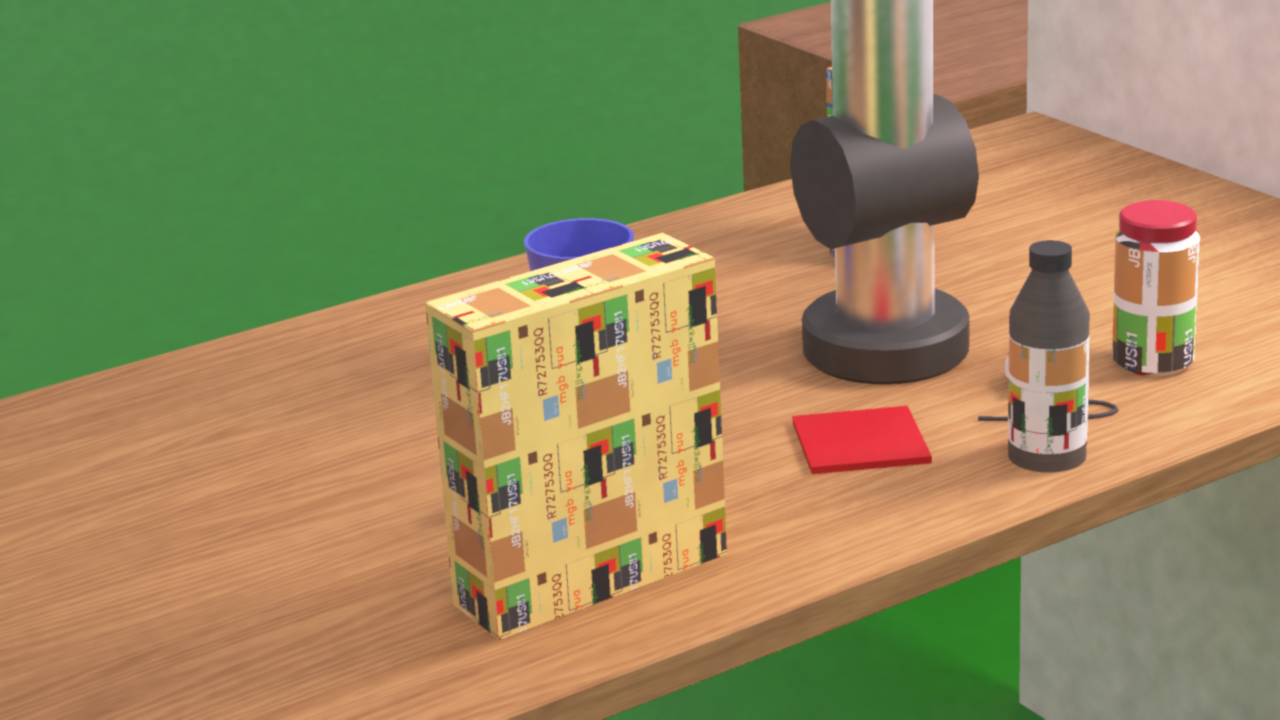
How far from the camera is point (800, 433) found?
6.128 ft

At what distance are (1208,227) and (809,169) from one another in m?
0.470

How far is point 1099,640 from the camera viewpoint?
8.797 feet

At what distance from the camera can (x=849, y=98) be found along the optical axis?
189.7 centimetres

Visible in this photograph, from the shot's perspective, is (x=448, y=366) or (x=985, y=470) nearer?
(x=448, y=366)

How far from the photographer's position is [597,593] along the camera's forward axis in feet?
5.437

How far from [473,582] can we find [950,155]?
54.0cm

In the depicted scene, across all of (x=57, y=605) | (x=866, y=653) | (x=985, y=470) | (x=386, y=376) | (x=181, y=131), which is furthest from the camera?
(x=181, y=131)

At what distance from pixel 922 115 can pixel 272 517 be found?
1.885ft

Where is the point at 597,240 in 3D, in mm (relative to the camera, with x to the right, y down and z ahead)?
(-34, -97, 2025)

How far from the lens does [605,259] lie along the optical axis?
163.0 centimetres

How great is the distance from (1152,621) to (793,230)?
64.3cm

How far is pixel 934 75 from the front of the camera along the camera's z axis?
3.048 meters

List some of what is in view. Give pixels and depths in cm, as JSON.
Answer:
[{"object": "jar", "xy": [1155, 288], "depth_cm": 190.6}, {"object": "tile", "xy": [861, 440], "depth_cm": 185.2}]

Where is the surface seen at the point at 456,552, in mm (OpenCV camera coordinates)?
(-120, 126, 1641)

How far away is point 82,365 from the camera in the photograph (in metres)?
3.856

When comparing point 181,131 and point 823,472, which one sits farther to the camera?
point 181,131

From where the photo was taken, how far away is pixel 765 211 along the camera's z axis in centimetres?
231.7
